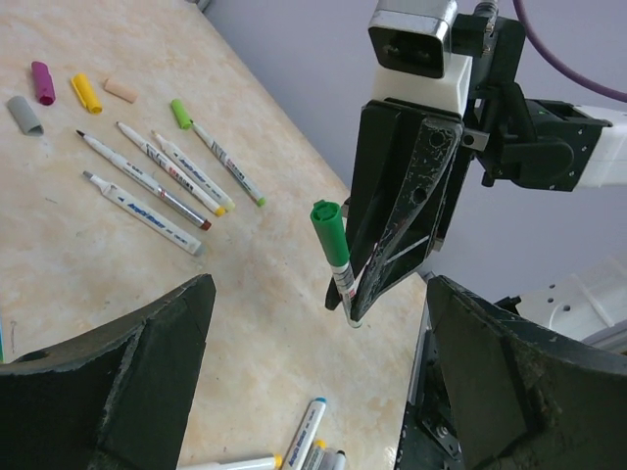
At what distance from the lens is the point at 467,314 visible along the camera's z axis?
4.18 inches

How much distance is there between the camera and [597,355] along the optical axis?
2.86 inches

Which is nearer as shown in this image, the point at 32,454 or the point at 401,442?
the point at 32,454

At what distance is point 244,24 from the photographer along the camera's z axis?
0.766 meters

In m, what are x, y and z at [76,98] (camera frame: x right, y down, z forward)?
(-0.221, -0.125, 0.346)

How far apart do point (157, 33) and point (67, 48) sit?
0.637 feet

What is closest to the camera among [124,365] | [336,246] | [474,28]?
[124,365]

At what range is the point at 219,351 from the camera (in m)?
0.299

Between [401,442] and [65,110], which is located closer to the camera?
[65,110]

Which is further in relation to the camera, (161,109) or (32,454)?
(161,109)

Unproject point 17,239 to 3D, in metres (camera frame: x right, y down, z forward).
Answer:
(-0.188, 0.002, 0.235)

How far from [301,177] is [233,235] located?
241 millimetres

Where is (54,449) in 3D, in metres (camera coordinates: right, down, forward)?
(-0.045, 0.037, 0.065)

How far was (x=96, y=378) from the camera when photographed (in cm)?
7.2

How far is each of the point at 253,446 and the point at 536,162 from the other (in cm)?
29.7

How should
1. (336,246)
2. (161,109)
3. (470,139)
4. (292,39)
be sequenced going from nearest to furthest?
(336,246) < (470,139) < (161,109) < (292,39)

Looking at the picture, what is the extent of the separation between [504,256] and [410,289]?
219 mm

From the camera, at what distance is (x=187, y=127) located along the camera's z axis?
1.467 feet

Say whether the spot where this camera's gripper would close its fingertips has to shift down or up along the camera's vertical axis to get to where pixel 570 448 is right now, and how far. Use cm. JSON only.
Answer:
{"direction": "down", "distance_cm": 1.8}

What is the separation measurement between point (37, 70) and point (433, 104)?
323mm

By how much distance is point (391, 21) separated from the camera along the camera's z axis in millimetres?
196

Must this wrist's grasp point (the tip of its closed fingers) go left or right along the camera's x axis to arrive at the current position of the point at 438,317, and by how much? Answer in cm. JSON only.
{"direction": "right", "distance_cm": 4.1}

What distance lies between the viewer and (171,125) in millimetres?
432

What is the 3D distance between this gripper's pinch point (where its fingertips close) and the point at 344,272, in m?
0.043

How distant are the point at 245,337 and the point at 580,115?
332mm

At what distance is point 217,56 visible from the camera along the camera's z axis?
2.156 feet

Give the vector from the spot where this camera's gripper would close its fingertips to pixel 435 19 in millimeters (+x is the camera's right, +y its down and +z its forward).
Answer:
(57, -127, 40)
